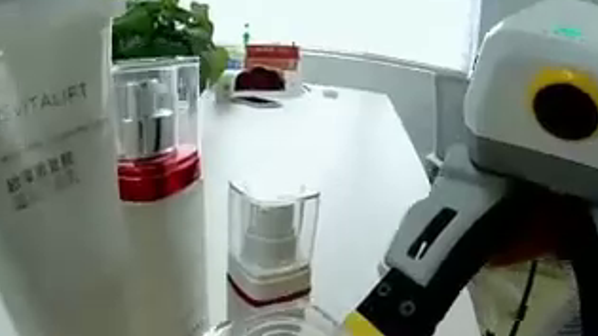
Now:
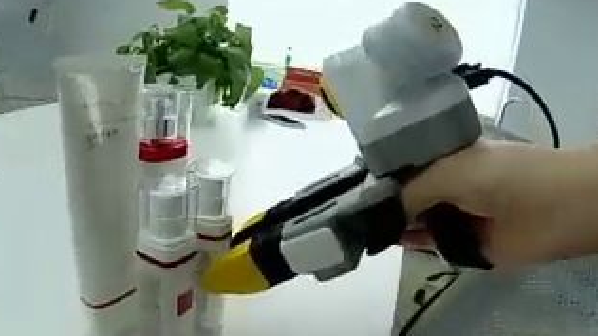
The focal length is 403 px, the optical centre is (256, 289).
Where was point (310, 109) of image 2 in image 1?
[280, 85]
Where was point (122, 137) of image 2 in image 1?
[83, 165]
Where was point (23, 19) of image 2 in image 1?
out of view
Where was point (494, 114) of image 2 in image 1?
[464, 71]
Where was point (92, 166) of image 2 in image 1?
[32, 240]
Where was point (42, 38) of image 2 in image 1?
out of view
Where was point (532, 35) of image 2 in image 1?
out of view
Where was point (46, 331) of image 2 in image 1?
out of view
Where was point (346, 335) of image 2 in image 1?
out of view
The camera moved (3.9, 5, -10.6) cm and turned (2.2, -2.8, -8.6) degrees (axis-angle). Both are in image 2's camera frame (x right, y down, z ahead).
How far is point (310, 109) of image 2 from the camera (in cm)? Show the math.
Match in image 1: (280, 85)
Lens distortion: too large to triangulate
Estimated depth ≈ 142.6 cm
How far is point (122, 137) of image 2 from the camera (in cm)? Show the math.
Match in image 1: (83, 165)
Lens distortion: too large to triangulate
Estimated depth ≈ 21.2 cm
